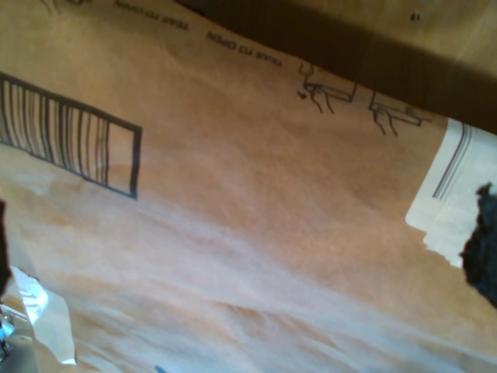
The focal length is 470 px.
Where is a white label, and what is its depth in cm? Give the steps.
Location: (451, 201)
Edge pixels: (431, 250), (483, 130)
Size in pixels = sqrt((483 - 431)^2 + (250 - 130)^2) = 131 px
Physical size: about 4.3 cm
Depth = focal length * physical size / size in pixels = 470 * 4.3 / 131 = 15.4 cm
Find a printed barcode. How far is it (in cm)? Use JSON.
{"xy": [74, 140], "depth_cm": 18.4}
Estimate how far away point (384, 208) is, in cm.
16.1
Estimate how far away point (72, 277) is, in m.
0.317
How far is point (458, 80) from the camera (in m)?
0.221
